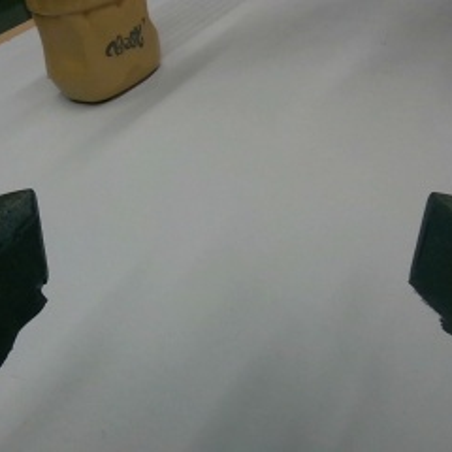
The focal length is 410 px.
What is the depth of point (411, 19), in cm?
30.6
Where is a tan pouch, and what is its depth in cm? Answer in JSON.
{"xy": [98, 34], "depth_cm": 25.9}
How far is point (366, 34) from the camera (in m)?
0.300
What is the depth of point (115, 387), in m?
0.143
